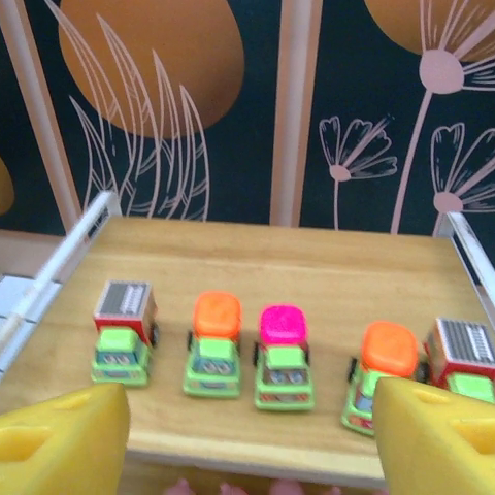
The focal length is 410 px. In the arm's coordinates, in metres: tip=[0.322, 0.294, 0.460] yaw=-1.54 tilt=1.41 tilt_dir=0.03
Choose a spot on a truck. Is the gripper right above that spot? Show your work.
Truck: pixel (285, 378)
Where the gripper would land: below the image
Gap right in the image ≈ 0.018 m
Gap up in the image ≈ 0.071 m
Image right, in the arm's axes = (cos(yaw), sin(yaw)) = (cos(-1.54), sin(-1.54)) = (0.031, -1.000)
Image up, in the arm's axes = (-sin(yaw), cos(yaw)) = (1.000, 0.031)
Move = gap right × image right + gap up × image up = 0.018 × (0.031, -1.000) + 0.071 × (1.000, 0.031) = (0.072, -0.016) m
Target = tip + move = (0.322, 0.294) + (0.072, -0.016) = (0.394, 0.278) m
Length of the move = √(0.072² + (-0.016)²) = 0.074 m
Lined up (within 0.02 m)? 0.074 ≥ 0.02, so no
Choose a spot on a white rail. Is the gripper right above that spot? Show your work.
White rail: pixel (103, 206)
Where the gripper would land: below the image
Gap right in the image ≈ -0.114 m
Gap up in the image ≈ 0.236 m
Image right, in the arm's axes = (cos(yaw), sin(yaw)) = (cos(-1.54), sin(-1.54)) = (0.031, -1.000)
Image up, in the arm's axes = (-sin(yaw), cos(yaw)) = (1.000, 0.031)
Move = gap right × image right + gap up × image up = -0.114 × (0.031, -1.000) + 0.236 × (1.000, 0.031) = (0.232, 0.121) m
Target = tip + move = (0.322, 0.294) + (0.232, 0.121) = (0.554, 0.415) m
Length of the move = √(0.232² + 0.121²) = 0.262 m
Lined up (within 0.02 m)? 0.262 ≥ 0.02, so no
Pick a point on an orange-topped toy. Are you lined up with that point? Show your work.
Orange-topped toy: pixel (390, 355)
Where the gripper would land: below the image
Gap right in the image ≈ 0.069 m
Gap up in the image ≈ 0.077 m
Image right, in the arm's axes = (cos(yaw), sin(yaw)) = (cos(-1.54), sin(-1.54)) = (0.031, -1.000)
Image up, in the arm's axes = (-sin(yaw), cos(yaw)) = (1.000, 0.031)
Move = gap right × image right + gap up × image up = 0.069 × (0.031, -1.000) + 0.077 × (1.000, 0.031) = (0.079, -0.067) m
Target = tip + move = (0.322, 0.294) + (0.079, -0.067) = (0.401, 0.227) m
Length of the move = √(0.079² + (-0.067)²) = 0.104 m
Lined up (within 0.02 m)? 0.104 ≥ 0.02, so no
